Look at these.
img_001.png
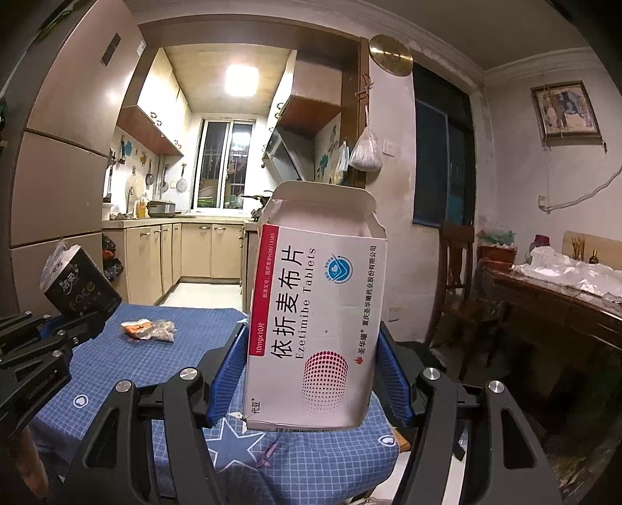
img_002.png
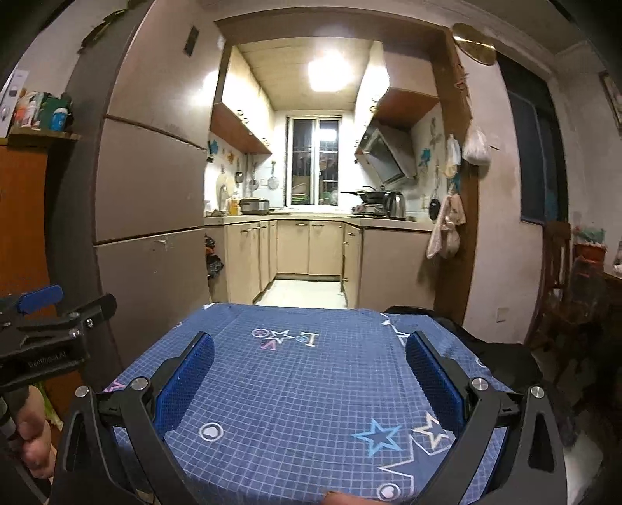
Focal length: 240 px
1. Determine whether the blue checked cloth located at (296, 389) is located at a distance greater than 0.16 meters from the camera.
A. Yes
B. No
A
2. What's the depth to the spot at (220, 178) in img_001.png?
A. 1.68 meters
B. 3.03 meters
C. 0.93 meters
B
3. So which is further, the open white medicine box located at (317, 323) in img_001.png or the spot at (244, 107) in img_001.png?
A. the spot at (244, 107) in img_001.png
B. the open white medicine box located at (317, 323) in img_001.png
A
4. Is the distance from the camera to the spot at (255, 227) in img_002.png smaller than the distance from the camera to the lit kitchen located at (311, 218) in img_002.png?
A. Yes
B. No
A
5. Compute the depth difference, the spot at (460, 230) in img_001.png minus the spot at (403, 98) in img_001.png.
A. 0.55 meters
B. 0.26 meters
B
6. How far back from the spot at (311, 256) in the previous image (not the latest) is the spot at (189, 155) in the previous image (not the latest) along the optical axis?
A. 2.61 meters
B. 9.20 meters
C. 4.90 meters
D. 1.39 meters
A
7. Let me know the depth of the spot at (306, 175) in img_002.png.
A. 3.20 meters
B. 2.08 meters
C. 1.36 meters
A
